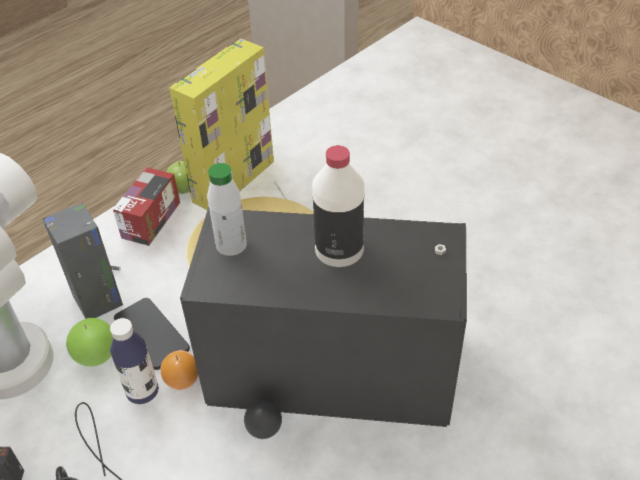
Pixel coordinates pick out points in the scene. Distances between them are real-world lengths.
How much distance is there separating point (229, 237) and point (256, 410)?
0.266m

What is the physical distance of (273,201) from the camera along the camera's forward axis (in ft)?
5.011

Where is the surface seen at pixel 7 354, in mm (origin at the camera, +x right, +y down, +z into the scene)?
(-480, 176, 1221)

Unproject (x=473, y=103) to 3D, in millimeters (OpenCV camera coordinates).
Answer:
(338, -301, 1752)

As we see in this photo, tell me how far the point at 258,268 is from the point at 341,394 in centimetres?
23.3

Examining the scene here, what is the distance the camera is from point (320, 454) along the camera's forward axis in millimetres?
1167

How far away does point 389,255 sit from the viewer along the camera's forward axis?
109.4cm

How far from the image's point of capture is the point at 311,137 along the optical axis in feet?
5.528

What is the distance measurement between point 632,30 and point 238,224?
1.010 metres

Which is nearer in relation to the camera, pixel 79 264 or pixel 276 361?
pixel 276 361

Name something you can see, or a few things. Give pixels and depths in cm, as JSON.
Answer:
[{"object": "ball", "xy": [262, 419], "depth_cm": 115.0}, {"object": "phone", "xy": [153, 330], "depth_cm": 132.6}]

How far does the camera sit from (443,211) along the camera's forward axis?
151.6cm

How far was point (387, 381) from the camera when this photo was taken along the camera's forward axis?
3.691 feet

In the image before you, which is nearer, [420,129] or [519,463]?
[519,463]

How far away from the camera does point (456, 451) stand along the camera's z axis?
1.163 m

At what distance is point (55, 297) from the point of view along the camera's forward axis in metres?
1.394

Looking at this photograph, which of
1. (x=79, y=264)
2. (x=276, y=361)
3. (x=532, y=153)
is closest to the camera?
(x=276, y=361)

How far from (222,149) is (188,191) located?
0.455 feet
